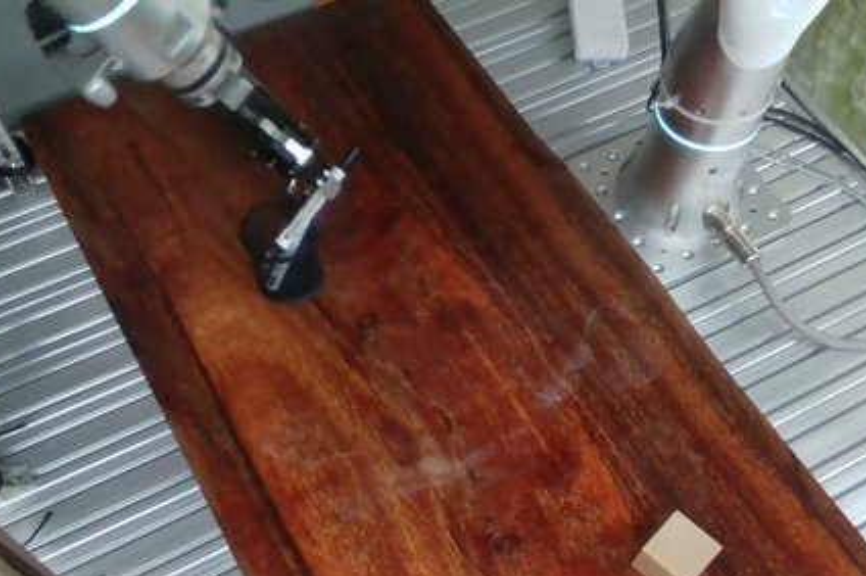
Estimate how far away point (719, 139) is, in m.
1.062
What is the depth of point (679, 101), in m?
1.045
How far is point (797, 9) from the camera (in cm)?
90.3
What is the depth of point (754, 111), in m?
1.032
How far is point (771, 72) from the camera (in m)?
0.984
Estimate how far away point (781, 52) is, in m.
0.959
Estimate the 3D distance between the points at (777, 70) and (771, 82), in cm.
1.7
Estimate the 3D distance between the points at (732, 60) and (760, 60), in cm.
2.9
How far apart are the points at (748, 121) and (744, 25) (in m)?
0.155
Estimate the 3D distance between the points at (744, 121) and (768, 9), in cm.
16.6
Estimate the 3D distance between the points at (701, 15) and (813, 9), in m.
0.108
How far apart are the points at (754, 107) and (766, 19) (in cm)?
13.5
